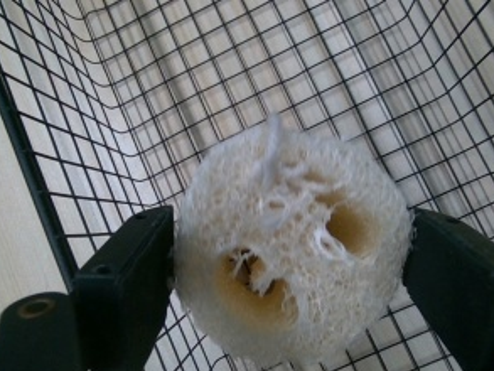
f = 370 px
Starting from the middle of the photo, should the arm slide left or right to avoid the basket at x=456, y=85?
Left.
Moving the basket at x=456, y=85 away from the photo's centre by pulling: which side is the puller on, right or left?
Right.
